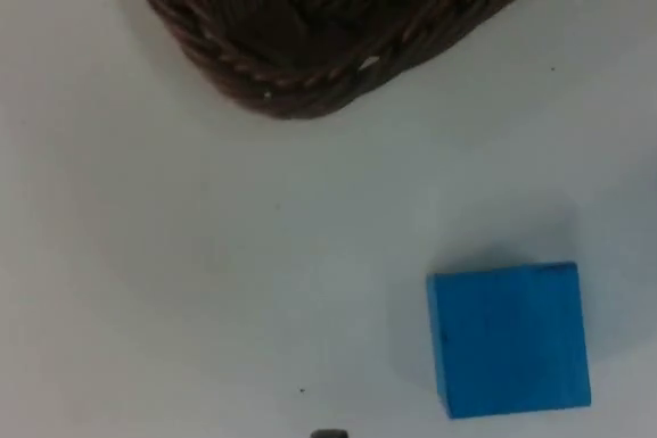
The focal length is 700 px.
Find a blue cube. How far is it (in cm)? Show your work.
Location: (507, 327)
Endpoints: (501, 270), (516, 412)
Span in pixels = sqrt((516 - 501)**2 + (412 - 270)**2) = 143 px
True span ~ 4.9 cm
Depth = focal length * true span / span in pixels = 700 * 4.9 / 143 = 24.0 cm
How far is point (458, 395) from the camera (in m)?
0.24
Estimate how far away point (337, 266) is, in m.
0.29
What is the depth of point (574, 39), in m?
0.29
